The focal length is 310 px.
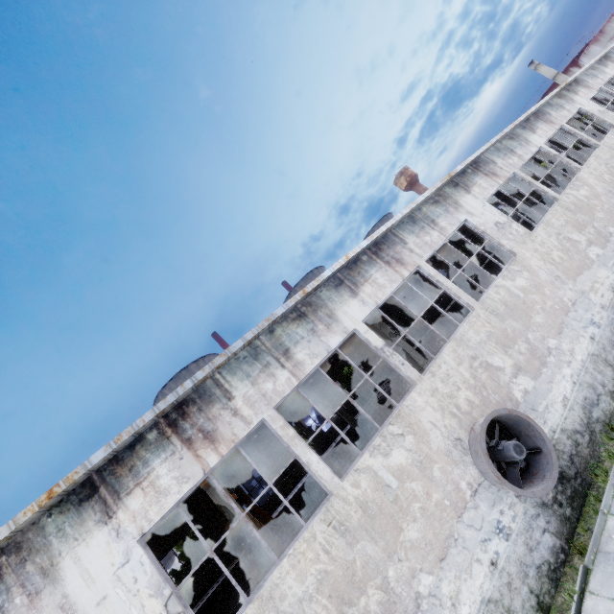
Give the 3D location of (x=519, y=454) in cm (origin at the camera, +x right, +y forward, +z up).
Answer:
(578, 835, -401)

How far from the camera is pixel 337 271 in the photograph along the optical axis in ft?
36.7

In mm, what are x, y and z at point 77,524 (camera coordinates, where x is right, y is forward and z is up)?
(-5075, 6781, -4800)

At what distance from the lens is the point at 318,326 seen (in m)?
10.1

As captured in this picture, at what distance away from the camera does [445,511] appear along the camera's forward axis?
801cm

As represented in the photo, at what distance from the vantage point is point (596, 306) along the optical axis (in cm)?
1248

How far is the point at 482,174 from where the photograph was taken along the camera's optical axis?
15.9 meters

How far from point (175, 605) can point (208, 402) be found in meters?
4.14

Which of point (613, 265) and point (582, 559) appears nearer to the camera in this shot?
point (582, 559)

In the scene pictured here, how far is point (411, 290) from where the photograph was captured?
31.0 meters

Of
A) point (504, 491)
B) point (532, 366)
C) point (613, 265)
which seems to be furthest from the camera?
point (613, 265)

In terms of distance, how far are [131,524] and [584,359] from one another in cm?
1491

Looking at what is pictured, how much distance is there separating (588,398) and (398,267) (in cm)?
767

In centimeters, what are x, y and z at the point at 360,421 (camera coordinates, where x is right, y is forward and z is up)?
(465, 2683, -1002)

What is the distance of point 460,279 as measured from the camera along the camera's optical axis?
108 ft

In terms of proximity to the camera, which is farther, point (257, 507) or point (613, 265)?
point (257, 507)

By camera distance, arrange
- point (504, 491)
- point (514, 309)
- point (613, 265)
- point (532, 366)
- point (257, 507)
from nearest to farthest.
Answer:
1. point (504, 491)
2. point (532, 366)
3. point (514, 309)
4. point (613, 265)
5. point (257, 507)

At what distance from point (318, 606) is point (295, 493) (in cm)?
1605

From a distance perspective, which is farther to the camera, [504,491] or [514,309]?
[514,309]

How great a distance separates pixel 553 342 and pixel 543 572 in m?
7.11

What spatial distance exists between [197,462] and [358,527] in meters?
4.29

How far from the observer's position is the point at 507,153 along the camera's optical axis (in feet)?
56.9

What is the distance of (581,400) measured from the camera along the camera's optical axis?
10.2 m
